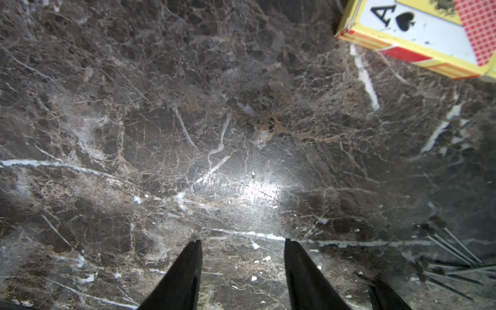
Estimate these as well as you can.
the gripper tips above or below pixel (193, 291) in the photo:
Above
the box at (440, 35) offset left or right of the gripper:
Right 4.5 inches
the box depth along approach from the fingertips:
2.2 inches
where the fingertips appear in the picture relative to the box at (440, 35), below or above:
Below
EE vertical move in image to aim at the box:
Up
